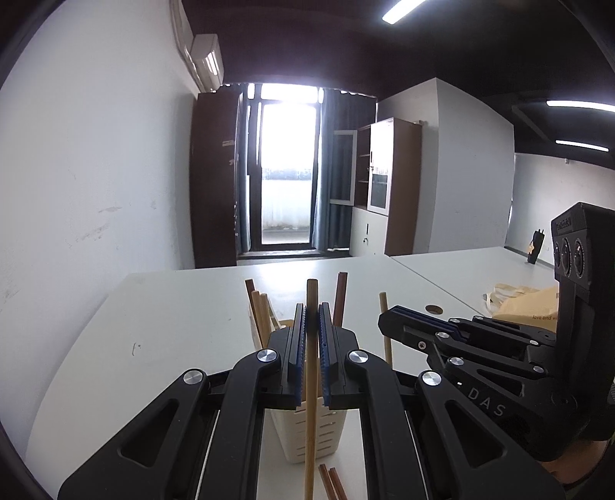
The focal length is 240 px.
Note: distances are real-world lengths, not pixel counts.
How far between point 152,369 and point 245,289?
0.370 metres

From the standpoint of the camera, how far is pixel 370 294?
66.3 cm

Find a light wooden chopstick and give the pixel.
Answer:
(310, 384)

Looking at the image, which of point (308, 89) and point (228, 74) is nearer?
point (228, 74)

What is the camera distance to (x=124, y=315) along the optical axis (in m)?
0.463

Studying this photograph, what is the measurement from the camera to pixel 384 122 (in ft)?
6.661

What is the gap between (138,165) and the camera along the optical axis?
0.838 meters

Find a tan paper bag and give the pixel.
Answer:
(527, 307)

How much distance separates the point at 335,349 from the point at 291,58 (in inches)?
116.32

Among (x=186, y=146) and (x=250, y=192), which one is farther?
(x=250, y=192)

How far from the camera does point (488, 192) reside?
7.010 ft

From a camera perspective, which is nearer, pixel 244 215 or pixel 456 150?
pixel 456 150

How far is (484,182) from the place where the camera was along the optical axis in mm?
2077

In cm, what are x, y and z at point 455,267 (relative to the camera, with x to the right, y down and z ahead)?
(61.8, 5.6, 89.0)

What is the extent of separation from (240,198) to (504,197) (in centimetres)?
342.6

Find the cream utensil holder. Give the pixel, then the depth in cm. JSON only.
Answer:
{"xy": [292, 434], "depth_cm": 18.5}

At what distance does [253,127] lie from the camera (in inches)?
106.46

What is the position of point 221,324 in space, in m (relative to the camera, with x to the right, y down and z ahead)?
(-0.209, 0.160, 0.497)

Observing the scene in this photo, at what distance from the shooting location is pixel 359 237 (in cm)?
277.0

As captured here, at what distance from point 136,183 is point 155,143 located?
33.0cm
